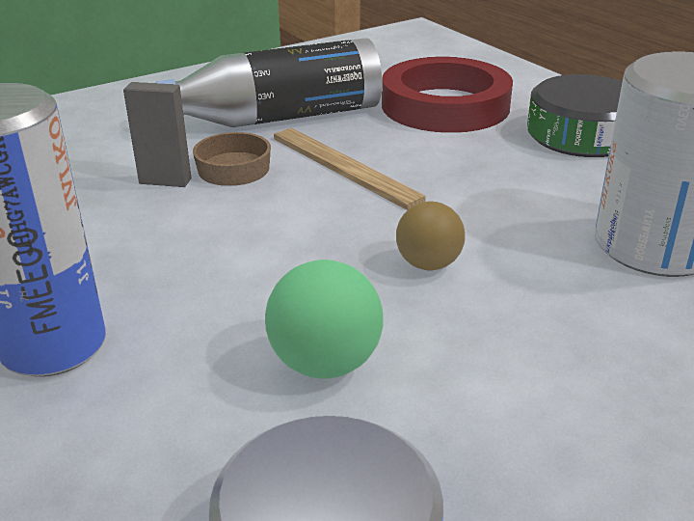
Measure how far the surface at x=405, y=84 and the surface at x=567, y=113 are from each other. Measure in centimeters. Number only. 15.8
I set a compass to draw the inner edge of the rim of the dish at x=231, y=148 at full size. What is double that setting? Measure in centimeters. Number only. 5.0
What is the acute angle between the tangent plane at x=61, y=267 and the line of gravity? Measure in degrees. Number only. 0
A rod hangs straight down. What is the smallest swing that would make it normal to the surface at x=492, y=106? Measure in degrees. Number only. 90
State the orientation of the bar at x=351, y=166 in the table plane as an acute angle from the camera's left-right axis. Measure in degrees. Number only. 49
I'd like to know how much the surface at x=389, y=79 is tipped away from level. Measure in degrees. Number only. 0
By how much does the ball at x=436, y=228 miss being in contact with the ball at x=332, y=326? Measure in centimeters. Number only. 5.9
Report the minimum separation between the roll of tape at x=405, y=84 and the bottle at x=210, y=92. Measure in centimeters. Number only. 0.5
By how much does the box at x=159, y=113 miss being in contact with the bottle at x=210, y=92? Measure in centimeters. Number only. 5.6
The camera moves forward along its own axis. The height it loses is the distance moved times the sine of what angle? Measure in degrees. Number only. 33
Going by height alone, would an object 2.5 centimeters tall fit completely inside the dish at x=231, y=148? No.
